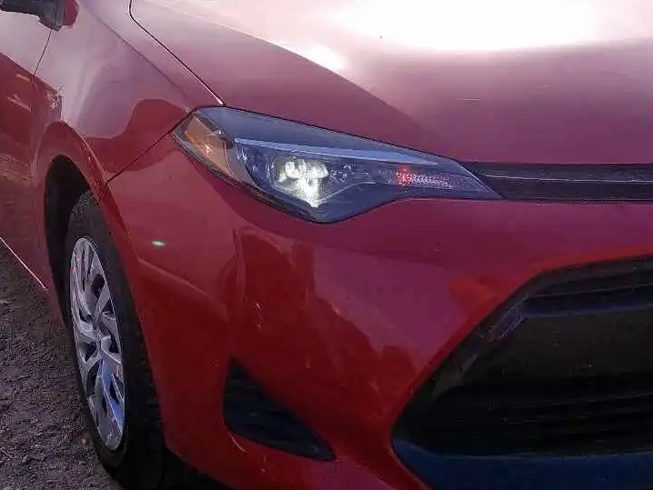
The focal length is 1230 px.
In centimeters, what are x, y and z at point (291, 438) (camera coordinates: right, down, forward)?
(-7, 37, 241)

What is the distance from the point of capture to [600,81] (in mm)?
2531

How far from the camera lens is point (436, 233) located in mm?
2258

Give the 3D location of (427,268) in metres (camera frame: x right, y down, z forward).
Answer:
(0.18, 0.04, 2.25)

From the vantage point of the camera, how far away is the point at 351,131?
2386mm

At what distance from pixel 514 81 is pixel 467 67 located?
4.3 inches

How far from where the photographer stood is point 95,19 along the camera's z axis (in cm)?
305

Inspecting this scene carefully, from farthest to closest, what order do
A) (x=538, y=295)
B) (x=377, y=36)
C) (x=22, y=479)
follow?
(x=22, y=479), (x=377, y=36), (x=538, y=295)

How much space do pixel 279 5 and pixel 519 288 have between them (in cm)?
108

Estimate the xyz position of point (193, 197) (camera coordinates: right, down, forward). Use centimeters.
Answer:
(-27, -10, 248)

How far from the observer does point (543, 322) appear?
226cm

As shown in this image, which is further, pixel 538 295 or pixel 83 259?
pixel 83 259

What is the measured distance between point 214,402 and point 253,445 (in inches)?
4.7

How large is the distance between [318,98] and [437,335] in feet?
1.82

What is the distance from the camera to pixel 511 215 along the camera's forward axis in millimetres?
2260

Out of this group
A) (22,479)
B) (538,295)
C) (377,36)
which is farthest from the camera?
(22,479)

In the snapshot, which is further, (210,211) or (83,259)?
(83,259)

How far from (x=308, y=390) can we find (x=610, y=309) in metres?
0.58

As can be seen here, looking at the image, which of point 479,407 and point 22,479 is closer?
point 479,407

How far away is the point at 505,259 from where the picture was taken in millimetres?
2229

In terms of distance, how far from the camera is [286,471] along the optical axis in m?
2.42

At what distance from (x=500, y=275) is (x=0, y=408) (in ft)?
6.37

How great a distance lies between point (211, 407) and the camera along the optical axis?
2519 millimetres
